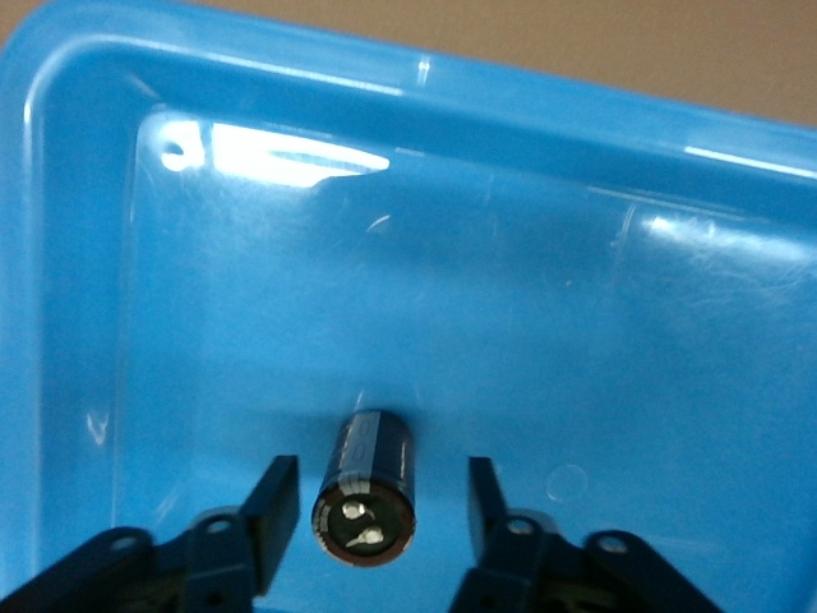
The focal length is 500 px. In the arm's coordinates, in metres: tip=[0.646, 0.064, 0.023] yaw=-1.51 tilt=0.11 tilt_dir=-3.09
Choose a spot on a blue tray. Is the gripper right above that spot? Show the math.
Blue tray: at (77, 256)
Spot straight below the gripper: (381, 499)
Offset right in the picture ≈ -0.093 m
Offset up in the picture ≈ 0.082 m
Picture right, in the arm's axes = (cos(yaw), sin(yaw)) = (cos(-1.51), sin(-1.51)) = (0.061, -0.998)
Picture up, in the arm's axes = (-sin(yaw), cos(yaw)) = (0.998, 0.061)
Move = offset right · picture right + offset up · picture up = -0.093 · (0.061, -0.998) + 0.082 · (0.998, 0.061) = (0.076, 0.098) m
New position = tip + move = (0.646, 0.064) + (0.076, 0.098) = (0.722, 0.162) m
Length of the move = √(0.076² + 0.098²) = 0.124 m
Lined up (within 0.02 m)? 0.124 ≥ 0.02, so no
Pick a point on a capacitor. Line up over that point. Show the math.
Capacitor: at (367, 478)
Spot straight below the gripper: (381, 499)
Offset right in the picture ≈ -0.003 m
Offset up in the picture ≈ 0.020 m
Picture right, in the arm's axes = (cos(yaw), sin(yaw)) = (cos(-1.51), sin(-1.51)) = (0.061, -0.998)
Picture up, in the arm's axes = (-sin(yaw), cos(yaw)) = (0.998, 0.061)
Move = offset right · picture right + offset up · picture up = -0.003 · (0.061, -0.998) + 0.020 · (0.998, 0.061) = (0.020, 0.004) m
New position = tip + move = (0.646, 0.064) + (0.020, 0.004) = (0.666, 0.068) m
Length of the move = √(0.020² + 0.004²) = 0.02040 m
Lined up to begin with (within 0.02 m)? 0.02040 ≥ 0.02, so no
